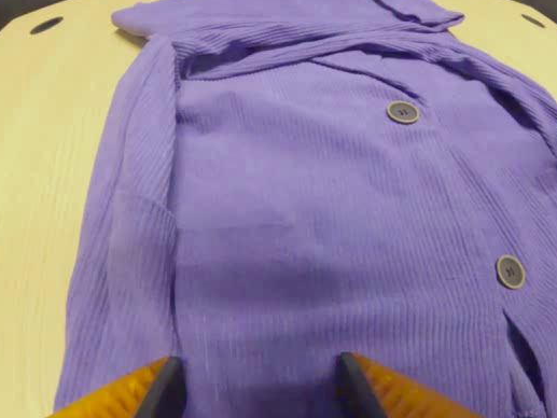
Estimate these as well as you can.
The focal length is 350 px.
point x=249, y=166 depth estimate	20 cm.
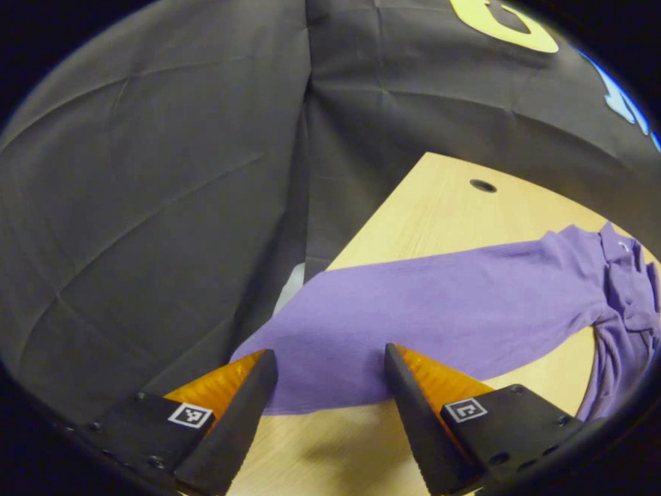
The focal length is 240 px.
point x=245, y=226 depth estimate	69 cm.
